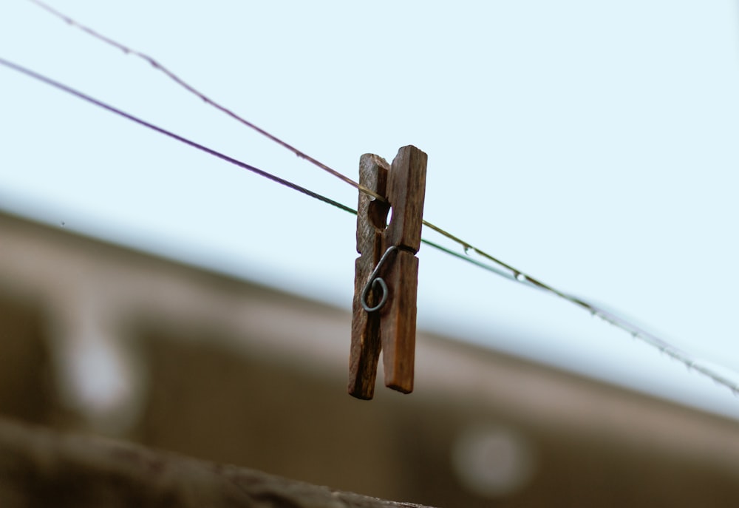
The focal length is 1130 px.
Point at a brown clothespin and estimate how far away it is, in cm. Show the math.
Pixel: (386, 272)
Endpoints: (369, 398), (402, 148)
Size in pixels = √((402 - 369)² + (398 - 148)²) = 252 px
Real size ≈ 7.2 cm
Distance from the camera = focal length · real size / size in pixels = 1130 · 7.2 / 252 = 32.3 cm
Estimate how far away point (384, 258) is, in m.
0.320
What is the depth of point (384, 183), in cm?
33.4
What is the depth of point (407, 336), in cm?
31.2
